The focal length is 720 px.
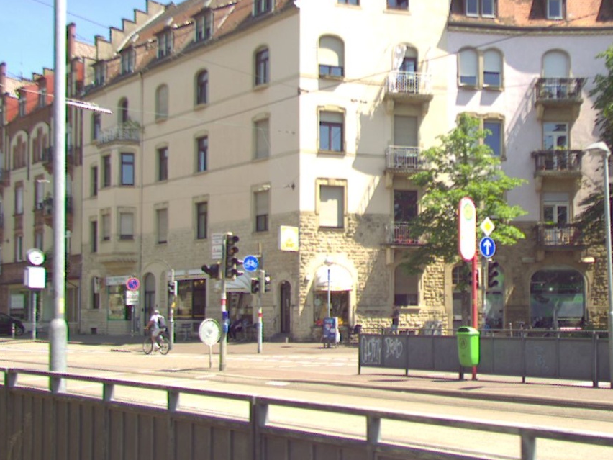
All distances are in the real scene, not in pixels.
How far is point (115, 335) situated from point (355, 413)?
34823 millimetres

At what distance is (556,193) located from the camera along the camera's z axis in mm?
34393

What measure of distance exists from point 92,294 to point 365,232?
71.4 ft

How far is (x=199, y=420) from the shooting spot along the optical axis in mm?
11002

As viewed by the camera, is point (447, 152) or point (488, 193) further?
point (447, 152)

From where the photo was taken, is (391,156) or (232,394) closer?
(232,394)

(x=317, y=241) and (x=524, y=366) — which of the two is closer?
(x=524, y=366)

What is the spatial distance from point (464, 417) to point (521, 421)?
1.00 meters

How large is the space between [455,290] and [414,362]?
22893 millimetres

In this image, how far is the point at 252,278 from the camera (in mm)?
28027

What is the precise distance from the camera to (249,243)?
35.7 m

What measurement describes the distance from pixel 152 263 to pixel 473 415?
33026mm

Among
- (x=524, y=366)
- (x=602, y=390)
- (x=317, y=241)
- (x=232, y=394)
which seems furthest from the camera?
(x=317, y=241)

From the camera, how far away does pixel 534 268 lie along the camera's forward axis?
33917 mm

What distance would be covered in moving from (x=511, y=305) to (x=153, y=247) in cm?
2046

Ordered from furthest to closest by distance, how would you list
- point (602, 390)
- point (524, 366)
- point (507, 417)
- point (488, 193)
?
point (488, 193) > point (524, 366) > point (602, 390) > point (507, 417)

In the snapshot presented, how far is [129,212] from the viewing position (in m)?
43.4

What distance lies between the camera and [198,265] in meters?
38.6

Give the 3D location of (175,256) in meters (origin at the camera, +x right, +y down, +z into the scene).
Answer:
(-7.04, 1.47, 40.33)

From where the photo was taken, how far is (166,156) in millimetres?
41671

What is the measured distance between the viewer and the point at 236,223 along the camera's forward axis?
36543mm

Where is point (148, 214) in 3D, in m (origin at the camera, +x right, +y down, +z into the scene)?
(-8.96, -0.78, 42.68)

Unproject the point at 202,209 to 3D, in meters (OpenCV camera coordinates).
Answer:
(-5.39, -1.01, 38.89)
